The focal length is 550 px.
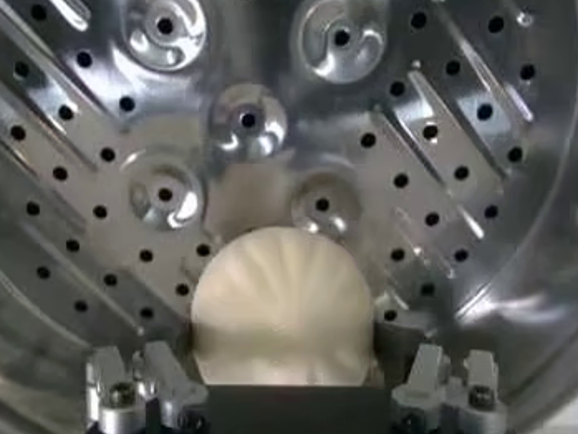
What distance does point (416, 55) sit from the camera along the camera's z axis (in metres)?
0.23

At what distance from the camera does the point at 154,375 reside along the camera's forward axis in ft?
0.54

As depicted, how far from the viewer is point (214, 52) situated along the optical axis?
0.23m

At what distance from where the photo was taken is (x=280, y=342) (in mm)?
232

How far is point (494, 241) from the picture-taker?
0.26 m

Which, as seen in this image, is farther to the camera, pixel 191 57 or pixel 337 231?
pixel 337 231

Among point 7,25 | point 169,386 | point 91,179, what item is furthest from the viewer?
point 91,179

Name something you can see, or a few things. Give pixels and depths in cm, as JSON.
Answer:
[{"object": "baozi", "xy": [280, 305], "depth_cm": 23.4}]

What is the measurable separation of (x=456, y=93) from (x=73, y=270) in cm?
19.5

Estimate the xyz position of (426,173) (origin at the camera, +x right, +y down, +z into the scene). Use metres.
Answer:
(0.061, -0.020, 0.249)

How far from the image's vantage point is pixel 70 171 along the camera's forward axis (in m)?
0.24

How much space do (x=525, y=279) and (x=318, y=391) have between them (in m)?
0.13

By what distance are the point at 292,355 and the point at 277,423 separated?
83 millimetres

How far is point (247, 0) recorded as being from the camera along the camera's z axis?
0.714ft

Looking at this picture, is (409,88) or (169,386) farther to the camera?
(409,88)

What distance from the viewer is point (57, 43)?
221mm

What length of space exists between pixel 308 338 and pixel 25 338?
13.5 cm

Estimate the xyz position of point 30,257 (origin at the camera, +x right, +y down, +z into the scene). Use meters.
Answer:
(-0.125, 0.020, 0.259)
